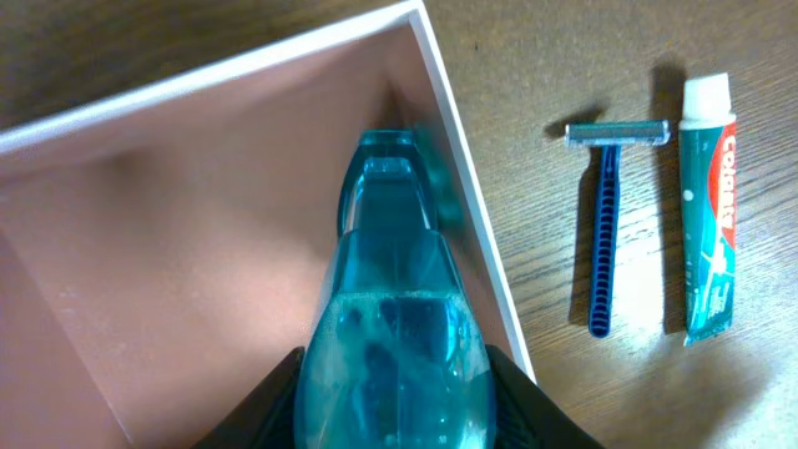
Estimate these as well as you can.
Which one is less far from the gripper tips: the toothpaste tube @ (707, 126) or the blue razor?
blue razor
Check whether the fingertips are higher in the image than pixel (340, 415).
yes
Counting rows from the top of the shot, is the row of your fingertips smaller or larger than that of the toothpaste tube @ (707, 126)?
larger
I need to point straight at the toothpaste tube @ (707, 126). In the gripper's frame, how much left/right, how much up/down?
right 5.9 inches, up 1.2 inches
